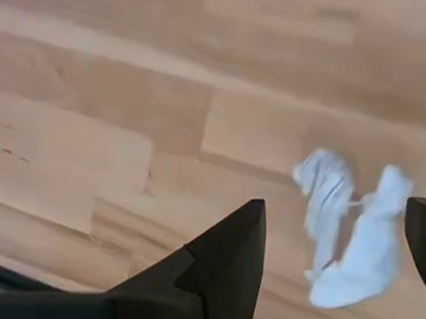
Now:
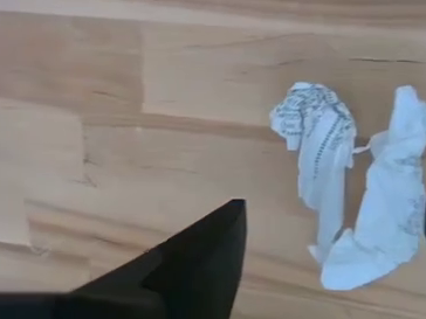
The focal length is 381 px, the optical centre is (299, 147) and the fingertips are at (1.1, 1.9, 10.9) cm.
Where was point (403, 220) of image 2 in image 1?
[377, 260]
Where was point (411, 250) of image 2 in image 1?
[380, 284]
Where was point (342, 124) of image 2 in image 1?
[344, 182]
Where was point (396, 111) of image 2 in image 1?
[383, 180]
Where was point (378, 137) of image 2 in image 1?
[368, 197]
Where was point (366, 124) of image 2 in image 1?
[361, 185]
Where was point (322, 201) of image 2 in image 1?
[320, 236]
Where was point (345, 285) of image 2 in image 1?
[328, 304]
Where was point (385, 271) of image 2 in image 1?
[359, 298]
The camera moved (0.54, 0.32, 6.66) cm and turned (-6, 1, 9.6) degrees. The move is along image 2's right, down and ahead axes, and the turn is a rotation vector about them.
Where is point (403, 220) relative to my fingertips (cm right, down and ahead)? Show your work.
Same point in image 1: (377, 260)
Lens distortion: small
Corrected for the turn = (377, 260) rotated by (6, -1, -9.6) degrees = (382, 204)
Shift in x = 382 − 403 = -21 px
Pixels from centre = 382 − 299 = 83 px
Depth = (focal length × move right − pixels from centre × move ahead) / shift = (381 × 0.54 − 83 × 6.66) / (-21) = (205.74 − 552.78) / (-21) = -347.04 / (-21) = 16.5 cm
Right of the camera = (x − centre x) × depth / focal length = (403 − 299) × 16.5 / 381 = 4.5 cm
Down from the camera = (y − centre y) × depth / focal length = (220 − 147) × 16.5 / 381 = 3.2 cm
Offset = (right, down, depth) − fingertips = (4.5, 3.2, 16.5) − (1.1, 1.9, 10.9) = (3.4, 1.3, 5.6) cm
Between the fingers? no
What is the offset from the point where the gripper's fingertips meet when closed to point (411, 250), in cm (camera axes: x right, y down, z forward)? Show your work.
Same point in image 1: (380, 284)
Lens distortion: small
Corrected for the turn = (380, 284) rotated by (6, -1, -9.6) degrees = (389, 226)
Shift in y = 226 − 250 = -24 px
Pixels from centre = 226 − 147 = 79 px
Depth = (focal length × move down − pixels from centre × move ahead) / shift = (381 × 0.32 − 79 × 6.66) / (-24) = (121.92 − 526.14) / (-24) = -404.22 / (-24) = 16.8 cm
Right of the camera = (x − centre x) × depth / focal length = (411 − 299) × 16.8 / 381 = 4.9 cm
Down from the camera = (y − centre y) × depth / focal length = (250 − 147) × 16.8 / 381 = 4.5 cm
Offset = (right, down, depth) − fingertips = (4.9, 4.5, 16.8) − (1.1, 1.9, 10.9) = (3.8, 2.6, 5.9) cm
Between the fingers? no
